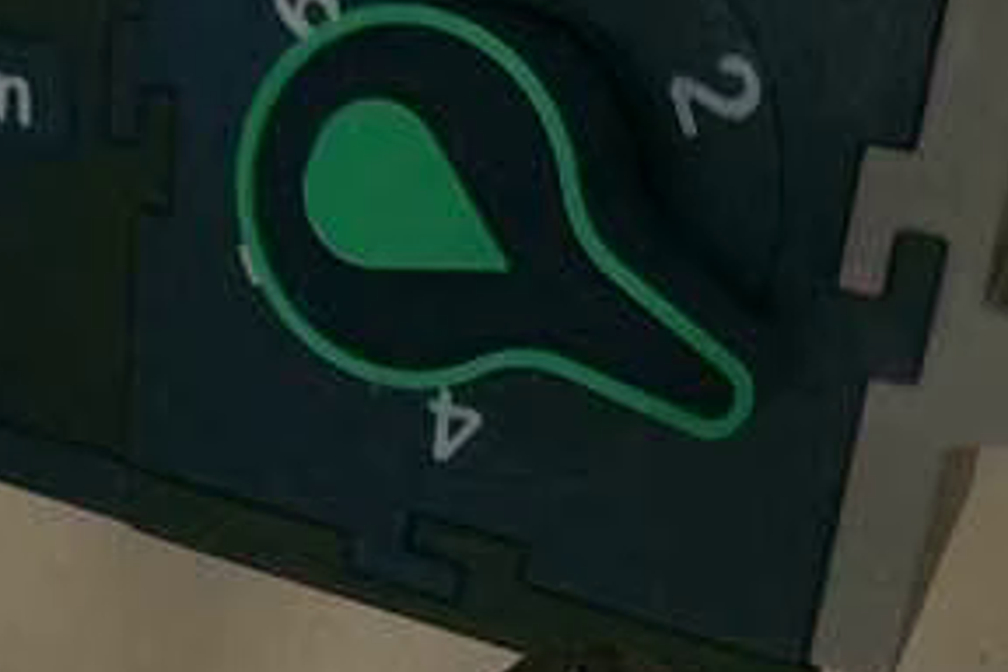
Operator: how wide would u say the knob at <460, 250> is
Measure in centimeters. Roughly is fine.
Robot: 5 cm
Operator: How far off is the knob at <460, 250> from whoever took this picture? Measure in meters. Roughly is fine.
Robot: 0.16 m
